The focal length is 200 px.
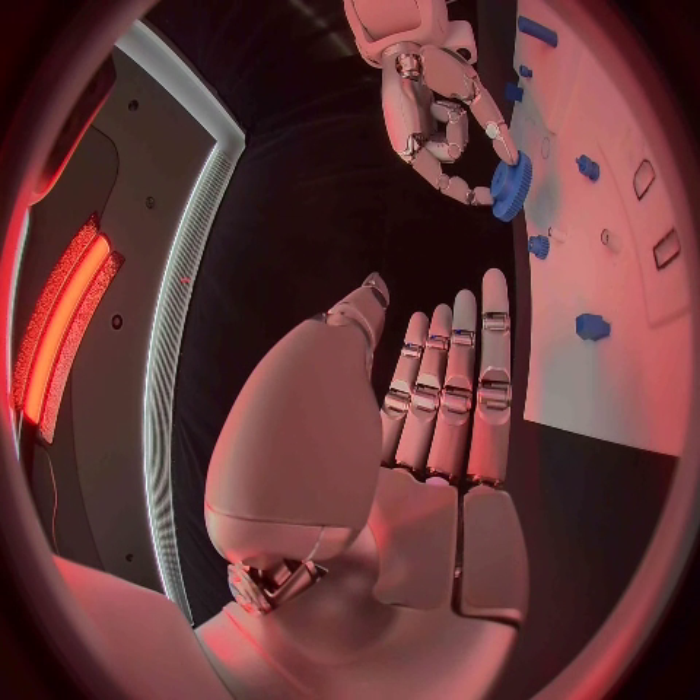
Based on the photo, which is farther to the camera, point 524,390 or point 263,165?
point 263,165

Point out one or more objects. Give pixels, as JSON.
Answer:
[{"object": "gear", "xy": [511, 188]}]

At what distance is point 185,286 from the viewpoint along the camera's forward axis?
1106 millimetres

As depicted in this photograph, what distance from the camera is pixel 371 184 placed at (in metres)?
0.826

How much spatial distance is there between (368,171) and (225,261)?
3.116 feet

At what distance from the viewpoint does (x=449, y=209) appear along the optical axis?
68.8 cm

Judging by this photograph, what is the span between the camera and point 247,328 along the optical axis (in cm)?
90.7

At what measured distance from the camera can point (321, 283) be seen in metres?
0.810

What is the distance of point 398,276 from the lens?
709 millimetres

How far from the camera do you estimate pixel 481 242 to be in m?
0.627

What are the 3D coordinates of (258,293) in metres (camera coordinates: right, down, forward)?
(-0.471, -0.232, 0.919)

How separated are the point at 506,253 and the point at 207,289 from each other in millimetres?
1586

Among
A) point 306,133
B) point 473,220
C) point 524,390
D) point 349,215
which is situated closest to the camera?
point 524,390

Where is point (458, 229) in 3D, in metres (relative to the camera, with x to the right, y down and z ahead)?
(0.411, -0.382, 0.664)

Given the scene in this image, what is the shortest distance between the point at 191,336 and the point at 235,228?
0.642m

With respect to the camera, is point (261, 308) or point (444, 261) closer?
point (444, 261)

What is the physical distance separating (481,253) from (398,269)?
326mm

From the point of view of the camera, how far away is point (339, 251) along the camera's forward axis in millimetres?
810
